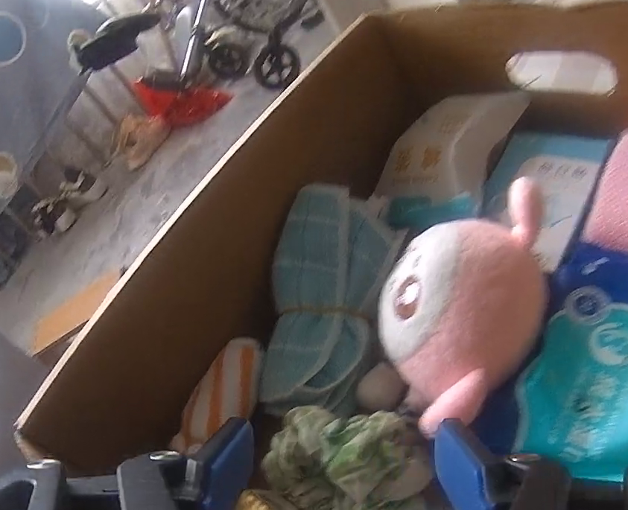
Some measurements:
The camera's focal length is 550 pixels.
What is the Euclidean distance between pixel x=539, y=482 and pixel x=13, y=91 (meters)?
Straight line: 2.446 meters.
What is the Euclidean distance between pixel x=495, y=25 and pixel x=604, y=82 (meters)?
Straight line: 0.087 meters.
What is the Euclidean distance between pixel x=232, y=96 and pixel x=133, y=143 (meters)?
Straight line: 0.438 meters.
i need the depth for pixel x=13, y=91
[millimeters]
About 2014 millimeters.
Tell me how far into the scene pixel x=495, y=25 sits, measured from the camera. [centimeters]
Close to 35.8 centimeters.
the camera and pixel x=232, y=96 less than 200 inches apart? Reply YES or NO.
YES
